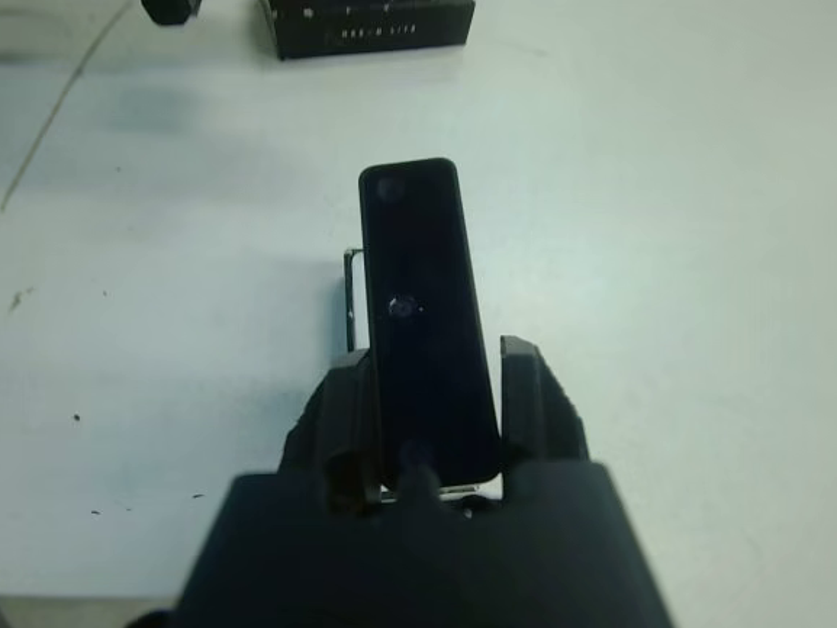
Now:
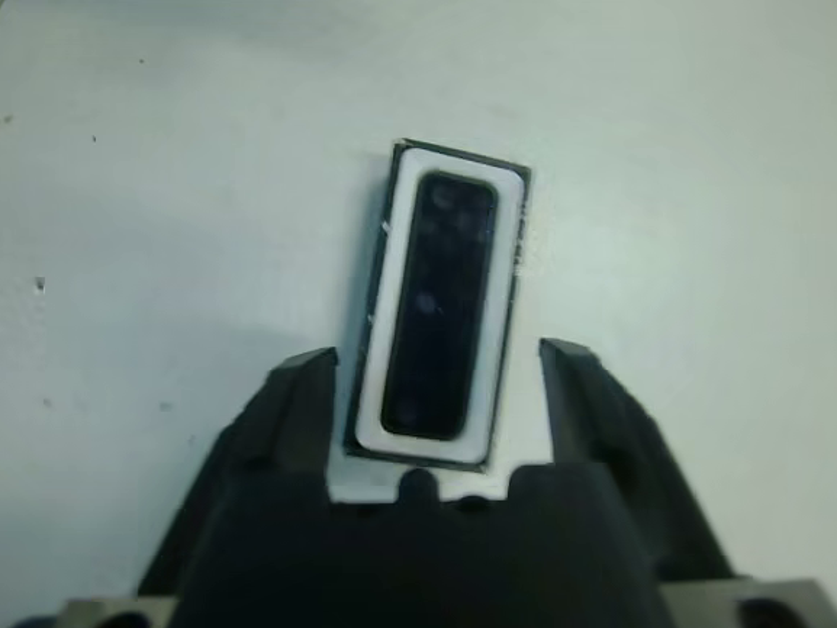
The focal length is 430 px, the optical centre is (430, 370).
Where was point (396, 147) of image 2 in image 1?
[346, 256]
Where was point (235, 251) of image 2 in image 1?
[234, 357]
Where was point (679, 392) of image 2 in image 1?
[608, 392]
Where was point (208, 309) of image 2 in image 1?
[219, 407]
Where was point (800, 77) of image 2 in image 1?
[638, 138]
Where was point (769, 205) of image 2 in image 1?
[638, 237]
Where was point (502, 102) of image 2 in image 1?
hidden
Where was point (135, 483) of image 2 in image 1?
[180, 564]
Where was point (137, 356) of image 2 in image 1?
[166, 456]
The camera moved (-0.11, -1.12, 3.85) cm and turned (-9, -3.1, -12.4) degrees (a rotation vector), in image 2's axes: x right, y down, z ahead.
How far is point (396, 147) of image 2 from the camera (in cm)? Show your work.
Match in image 1: (346, 256)
Lens distortion: small
Without the rotation = (346, 256) rotated by (9, 3.1, 12.4) degrees = (401, 168)
Parallax in y = 168 - 147 = 21 px
Pixels from centre = 168 - 370 = -202 px
Depth = (focal length * move down - pixels from centre * move ahead) / parallax = (430 * (-1.12) - (-202) * 3.85) / 21 = (-481.6 - (-777.7)) / 21 = 296.1 / 21 = 14.1 cm
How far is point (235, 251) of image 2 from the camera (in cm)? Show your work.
Match in image 1: (234, 357)
Lens distortion: small
Without the rotation = (234, 357) rotated by (9, 3.1, 12.4) degrees = (272, 250)
Parallax in x = 272 - 235 = 37 px
Pixels from centre = 272 - 430 = -158 px
Depth = (focal length * move right - pixels from centre * move ahead) / parallax = (430 * (-0.11) - (-158) * 3.85) / 37 = (-47.3 - (-608.3)) / 37 = 561 / 37 = 15.2 cm
